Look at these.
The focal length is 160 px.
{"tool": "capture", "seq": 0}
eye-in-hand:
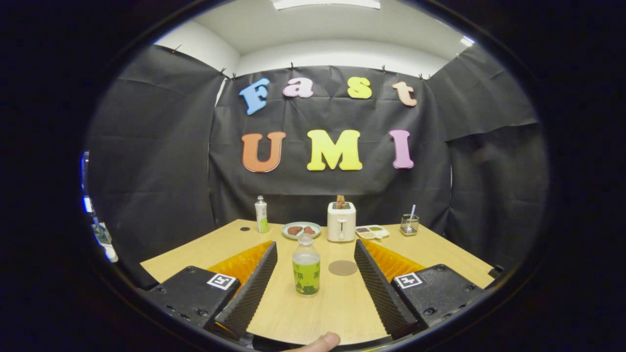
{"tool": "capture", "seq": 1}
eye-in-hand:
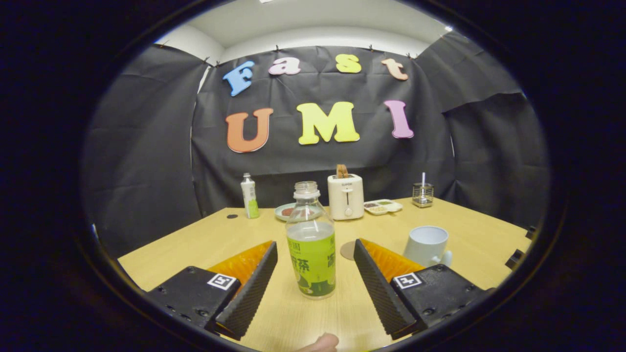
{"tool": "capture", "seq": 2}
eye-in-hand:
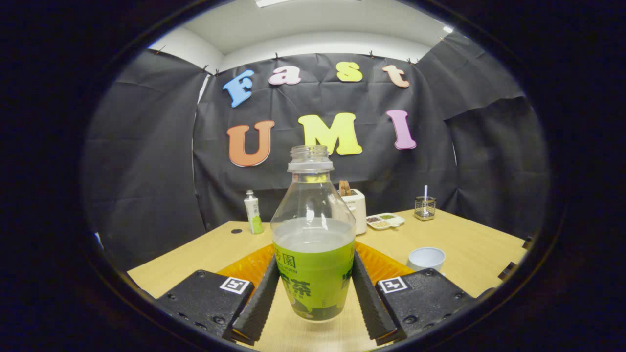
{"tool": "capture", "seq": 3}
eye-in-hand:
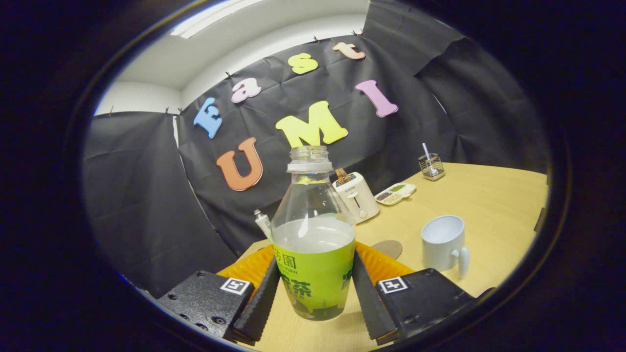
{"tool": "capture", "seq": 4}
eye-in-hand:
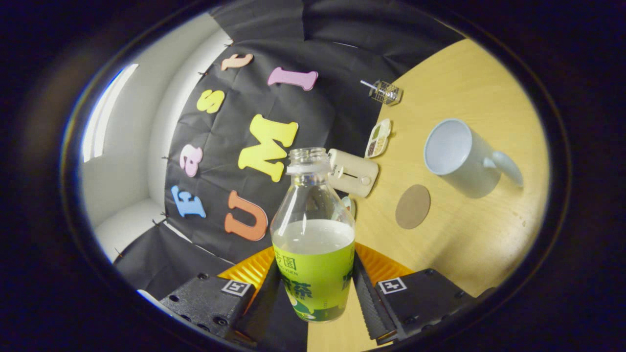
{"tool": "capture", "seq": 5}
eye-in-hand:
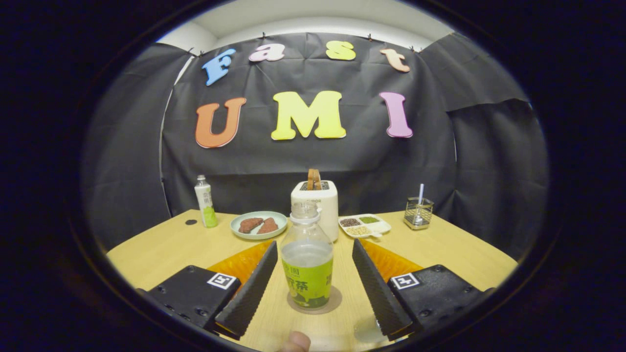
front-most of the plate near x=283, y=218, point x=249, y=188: The plate near x=283, y=218
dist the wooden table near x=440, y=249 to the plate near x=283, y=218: 51.3 centimeters
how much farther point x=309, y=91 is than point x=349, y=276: 42.7 centimeters
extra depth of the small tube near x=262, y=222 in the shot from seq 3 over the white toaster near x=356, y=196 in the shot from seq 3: 11.2 centimeters
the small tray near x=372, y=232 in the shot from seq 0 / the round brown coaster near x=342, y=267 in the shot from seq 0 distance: 33.0 centimeters
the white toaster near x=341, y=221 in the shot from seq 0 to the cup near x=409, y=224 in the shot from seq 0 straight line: 35.0 centimeters
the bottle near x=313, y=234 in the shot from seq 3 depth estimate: 9.0 centimeters
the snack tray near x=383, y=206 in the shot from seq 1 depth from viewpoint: 60.1 centimeters
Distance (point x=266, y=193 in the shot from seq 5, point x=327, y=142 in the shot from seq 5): 37.6 centimeters
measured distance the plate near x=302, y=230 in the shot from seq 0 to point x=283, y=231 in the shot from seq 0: 10.5 centimeters
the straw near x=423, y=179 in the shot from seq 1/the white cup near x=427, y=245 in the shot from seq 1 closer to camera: The white cup
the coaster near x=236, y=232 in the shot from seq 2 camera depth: 60.0 centimeters
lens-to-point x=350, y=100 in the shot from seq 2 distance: 87.4 centimeters
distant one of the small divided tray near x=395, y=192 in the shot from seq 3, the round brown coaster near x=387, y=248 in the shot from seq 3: The small divided tray
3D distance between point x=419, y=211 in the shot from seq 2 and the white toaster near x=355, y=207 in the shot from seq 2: 32.6 centimeters
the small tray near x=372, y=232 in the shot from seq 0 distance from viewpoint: 68.9 centimeters
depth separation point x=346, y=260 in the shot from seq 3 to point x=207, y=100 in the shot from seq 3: 77.6 centimeters
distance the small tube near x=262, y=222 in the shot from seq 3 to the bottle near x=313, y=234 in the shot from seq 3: 57.6 centimeters
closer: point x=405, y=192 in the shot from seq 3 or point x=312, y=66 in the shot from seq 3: Point x=405, y=192 in the shot from seq 3
